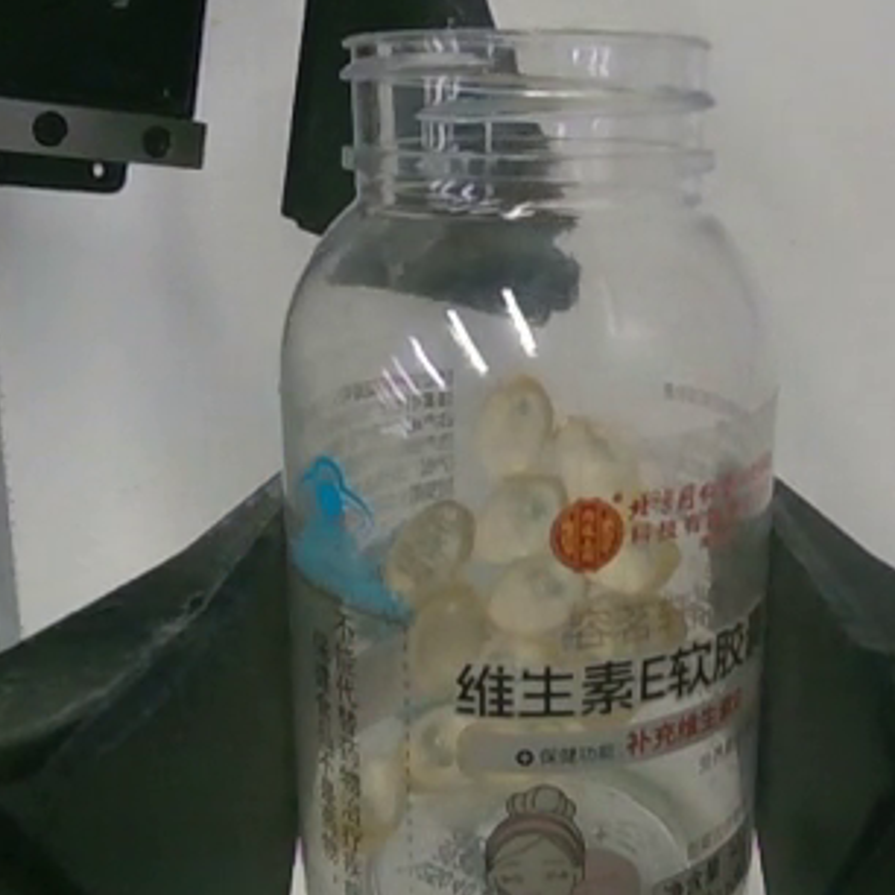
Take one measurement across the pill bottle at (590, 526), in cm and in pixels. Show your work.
Actual size ≈ 4.6 cm
Endpoints: (288, 526), (767, 526)
Size in pixels = 767 - 288 = 479 px
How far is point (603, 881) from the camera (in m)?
0.104
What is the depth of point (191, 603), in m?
0.096
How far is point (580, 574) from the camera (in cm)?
9.8
